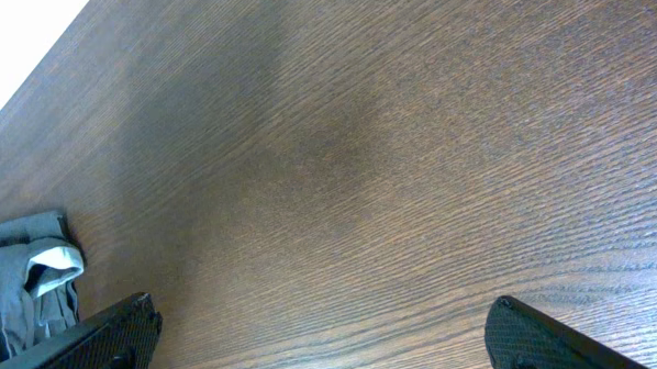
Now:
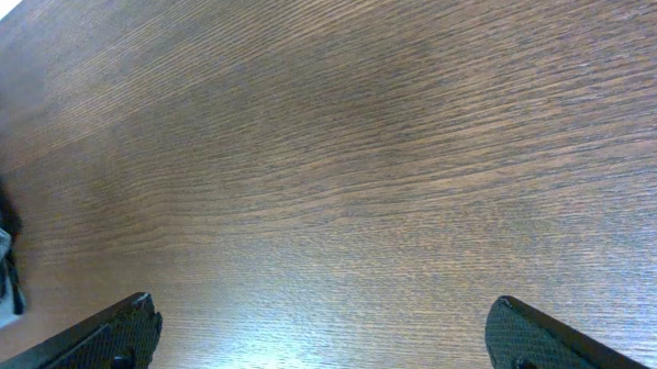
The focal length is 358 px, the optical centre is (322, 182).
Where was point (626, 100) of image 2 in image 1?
[292, 83]
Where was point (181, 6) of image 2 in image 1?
[89, 96]
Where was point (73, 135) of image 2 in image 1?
[30, 204]
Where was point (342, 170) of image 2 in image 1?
[185, 166]
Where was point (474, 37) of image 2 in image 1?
[228, 72]
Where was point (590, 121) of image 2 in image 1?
[282, 98]
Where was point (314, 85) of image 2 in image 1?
[163, 121]
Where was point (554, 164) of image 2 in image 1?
[274, 125]
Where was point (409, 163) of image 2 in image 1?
[214, 149]
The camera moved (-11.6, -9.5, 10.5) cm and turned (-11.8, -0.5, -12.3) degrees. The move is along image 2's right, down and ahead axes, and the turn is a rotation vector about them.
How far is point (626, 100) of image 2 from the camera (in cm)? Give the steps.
Match in image 1: (292, 83)
Lens distortion: small
Without the rotation = (292, 83) rotated by (11.8, 0.5, 12.3) degrees = (325, -6)
Parallax in x = 325 − 626 = -301 px
Pixels from centre = 325 − 322 = 3 px
Depth = (focal length × move right − pixels from centre × move ahead) ÷ parallax = (358 × (-11.6) − 3 × 10.5) ÷ (-301) = (-4152.8 − 31.5) ÷ (-301) = -4184.3 ÷ (-301) = 13.9 cm
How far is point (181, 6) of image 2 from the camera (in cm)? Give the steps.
Match in image 1: (89, 96)
Lens distortion: small
Without the rotation = (89, 96) rotated by (11.8, 0.5, 12.3) degrees = (106, -39)
Parallax in x = 106 − 181 = -75 px
Pixels from centre = 106 − 322 = -216 px
Depth = (focal length × move right − pixels from centre × move ahead) ÷ parallax = (358 × (-11.6) − (-216) × 10.5) ÷ (-75) = (-4152.8 − (-2268)) ÷ (-75) = -1884.8 ÷ (-75) = 25.1 cm
